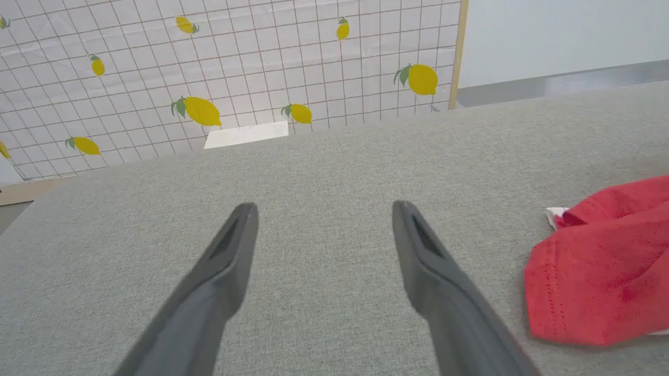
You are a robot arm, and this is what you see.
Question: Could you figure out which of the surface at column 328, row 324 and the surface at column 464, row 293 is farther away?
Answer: the surface at column 328, row 324

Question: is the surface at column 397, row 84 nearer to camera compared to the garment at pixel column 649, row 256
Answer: no

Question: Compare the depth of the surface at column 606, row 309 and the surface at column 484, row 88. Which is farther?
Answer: the surface at column 484, row 88

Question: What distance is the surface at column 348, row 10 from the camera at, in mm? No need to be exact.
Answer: 788 mm

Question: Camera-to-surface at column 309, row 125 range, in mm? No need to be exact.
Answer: 940 mm

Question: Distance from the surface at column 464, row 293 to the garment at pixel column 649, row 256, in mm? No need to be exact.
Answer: 193 mm

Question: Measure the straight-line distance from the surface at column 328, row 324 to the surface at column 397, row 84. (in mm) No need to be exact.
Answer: 808 mm

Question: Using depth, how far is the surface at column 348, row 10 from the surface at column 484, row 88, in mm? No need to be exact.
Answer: 617 mm

